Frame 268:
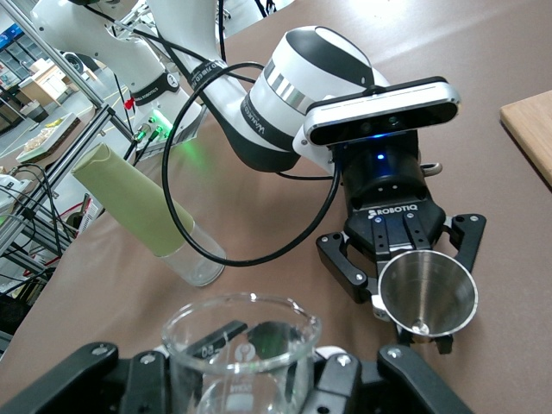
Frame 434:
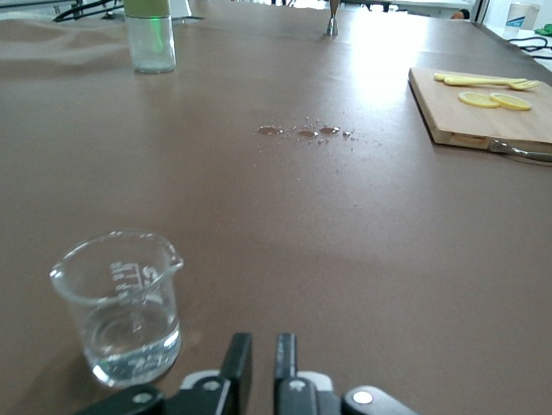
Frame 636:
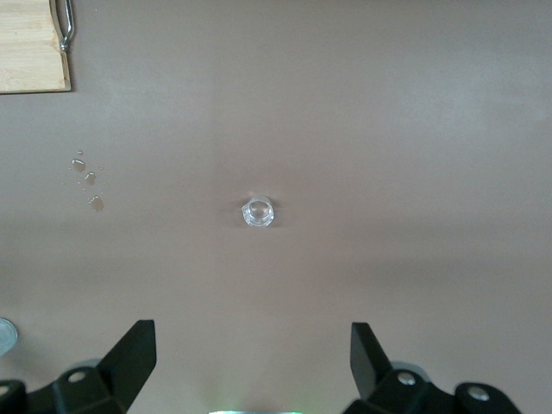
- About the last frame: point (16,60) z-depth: 53.5 cm.
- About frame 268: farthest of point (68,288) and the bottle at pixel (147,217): Point (68,288).
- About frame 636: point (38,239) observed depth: 61.2 cm.
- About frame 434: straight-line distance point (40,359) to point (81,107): 38.7 cm.
